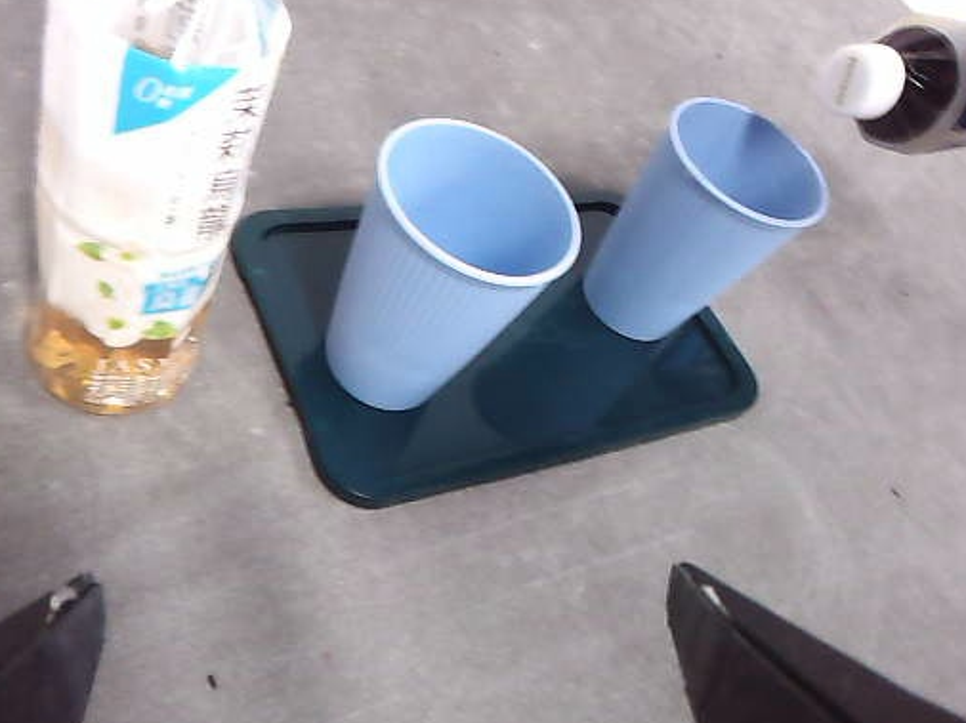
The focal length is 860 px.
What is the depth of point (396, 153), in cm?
32.7
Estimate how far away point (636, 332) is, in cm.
47.0
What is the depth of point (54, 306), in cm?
30.1
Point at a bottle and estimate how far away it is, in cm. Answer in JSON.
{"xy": [168, 21], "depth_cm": 21.8}
